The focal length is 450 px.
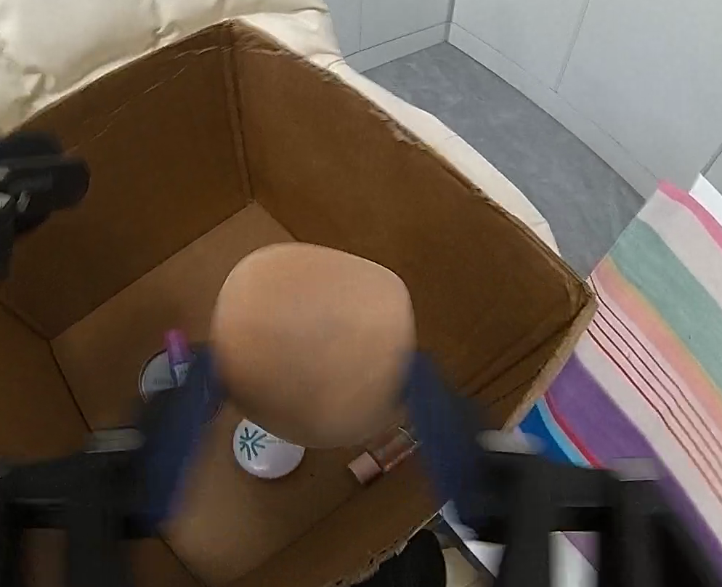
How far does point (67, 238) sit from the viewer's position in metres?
0.300

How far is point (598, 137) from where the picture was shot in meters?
1.059

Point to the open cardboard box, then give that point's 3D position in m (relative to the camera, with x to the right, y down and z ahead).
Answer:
(319, 131), at (-0.026, -0.105, 0.278)

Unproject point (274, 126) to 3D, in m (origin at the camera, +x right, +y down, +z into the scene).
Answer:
(-0.064, -0.126, 0.317)

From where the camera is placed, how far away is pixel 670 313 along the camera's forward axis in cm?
37.8

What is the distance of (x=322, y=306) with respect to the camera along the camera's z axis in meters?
0.126

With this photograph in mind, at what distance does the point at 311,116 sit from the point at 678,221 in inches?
17.54

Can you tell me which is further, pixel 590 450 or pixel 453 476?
pixel 590 450

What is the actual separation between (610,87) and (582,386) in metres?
0.951

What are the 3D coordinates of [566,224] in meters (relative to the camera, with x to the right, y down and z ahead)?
(0.495, -0.152, 0.985)

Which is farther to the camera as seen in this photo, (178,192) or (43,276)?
(178,192)

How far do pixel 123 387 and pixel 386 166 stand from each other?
292 millimetres

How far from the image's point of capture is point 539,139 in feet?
3.624

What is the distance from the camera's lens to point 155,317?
1.267 ft

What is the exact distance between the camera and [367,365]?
126mm

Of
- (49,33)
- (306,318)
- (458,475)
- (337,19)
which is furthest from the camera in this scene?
(337,19)

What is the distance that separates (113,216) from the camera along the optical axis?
32.3 centimetres

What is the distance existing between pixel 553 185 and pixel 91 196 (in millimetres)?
1032
